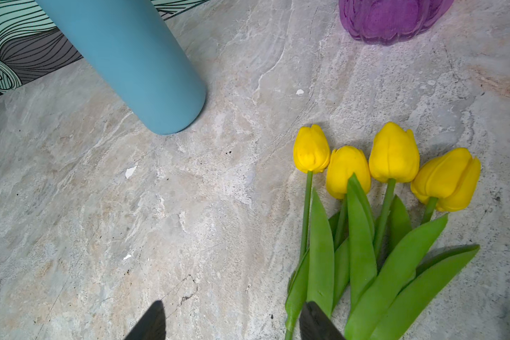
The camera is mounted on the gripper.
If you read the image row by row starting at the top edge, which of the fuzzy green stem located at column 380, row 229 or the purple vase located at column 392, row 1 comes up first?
the purple vase
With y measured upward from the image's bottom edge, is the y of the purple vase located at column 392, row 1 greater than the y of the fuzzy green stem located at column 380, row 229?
yes
